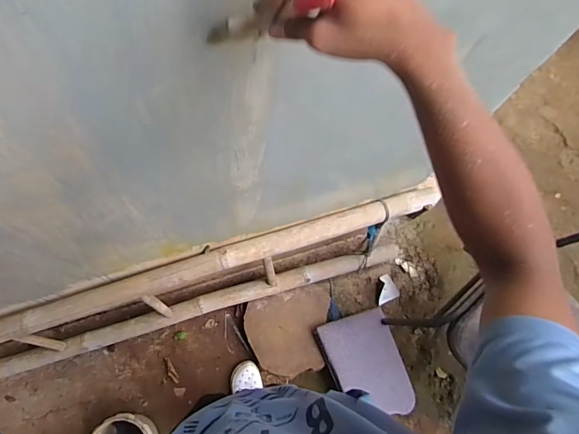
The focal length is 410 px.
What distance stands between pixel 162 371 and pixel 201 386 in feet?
0.530

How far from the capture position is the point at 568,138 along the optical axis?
80.73 inches

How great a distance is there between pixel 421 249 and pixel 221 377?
3.170 ft

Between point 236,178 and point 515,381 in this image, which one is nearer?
point 515,381

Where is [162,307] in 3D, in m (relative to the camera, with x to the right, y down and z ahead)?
(-0.430, 0.305, 1.319)

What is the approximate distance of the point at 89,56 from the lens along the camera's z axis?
0.403 meters

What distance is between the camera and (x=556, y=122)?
81.58 inches

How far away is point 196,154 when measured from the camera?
0.679 metres

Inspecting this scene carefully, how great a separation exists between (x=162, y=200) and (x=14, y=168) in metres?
0.313

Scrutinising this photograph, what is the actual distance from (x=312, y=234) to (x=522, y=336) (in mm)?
937

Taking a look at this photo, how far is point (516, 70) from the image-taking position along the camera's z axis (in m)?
0.820

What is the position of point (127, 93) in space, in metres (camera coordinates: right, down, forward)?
(-0.200, -0.152, 0.477)

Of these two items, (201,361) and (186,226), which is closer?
(186,226)

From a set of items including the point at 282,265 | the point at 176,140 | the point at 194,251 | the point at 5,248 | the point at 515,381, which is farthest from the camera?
the point at 282,265

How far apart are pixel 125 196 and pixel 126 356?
99.7 cm

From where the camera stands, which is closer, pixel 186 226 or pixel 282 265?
pixel 186 226

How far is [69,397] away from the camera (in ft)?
4.598

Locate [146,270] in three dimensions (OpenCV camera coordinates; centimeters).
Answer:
(-41.9, 15.8, 113.5)

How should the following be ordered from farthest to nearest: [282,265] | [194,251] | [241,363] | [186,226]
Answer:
[282,265] → [241,363] → [194,251] → [186,226]

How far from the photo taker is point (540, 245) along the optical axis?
15.26 inches

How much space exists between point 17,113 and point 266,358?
125.6 centimetres

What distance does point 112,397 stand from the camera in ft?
4.685

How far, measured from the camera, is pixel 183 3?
39.2 cm
